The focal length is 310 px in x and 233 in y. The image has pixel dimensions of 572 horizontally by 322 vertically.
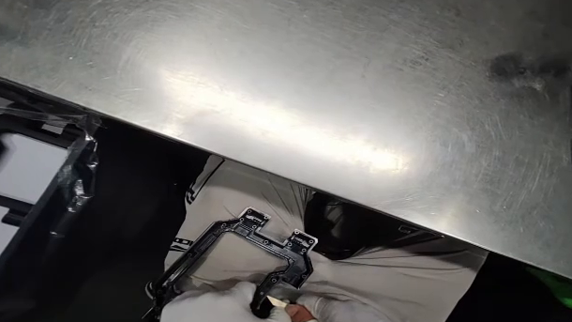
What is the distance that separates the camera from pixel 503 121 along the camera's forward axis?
0.285 m

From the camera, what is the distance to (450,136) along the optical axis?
0.913ft

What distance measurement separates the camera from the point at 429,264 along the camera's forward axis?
389mm

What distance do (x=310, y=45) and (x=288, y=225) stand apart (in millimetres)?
276

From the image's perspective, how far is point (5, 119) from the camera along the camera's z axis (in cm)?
42.8

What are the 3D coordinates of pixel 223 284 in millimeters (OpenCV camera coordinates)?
(-76, 200, 359)

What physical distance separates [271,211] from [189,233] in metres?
0.118

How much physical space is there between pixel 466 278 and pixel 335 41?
1.435 ft

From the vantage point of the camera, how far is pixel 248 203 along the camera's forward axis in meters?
0.372

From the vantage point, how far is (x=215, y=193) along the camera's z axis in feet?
1.265

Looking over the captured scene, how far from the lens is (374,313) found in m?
0.281

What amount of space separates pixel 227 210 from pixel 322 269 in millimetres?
161

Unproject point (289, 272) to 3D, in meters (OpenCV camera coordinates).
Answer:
(0.004, 0.174, 0.342)

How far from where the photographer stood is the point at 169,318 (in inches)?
11.30

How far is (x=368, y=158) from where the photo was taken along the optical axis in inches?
10.47

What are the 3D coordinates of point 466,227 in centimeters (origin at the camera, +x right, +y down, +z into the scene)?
(17.5, 8.5, 27.3)
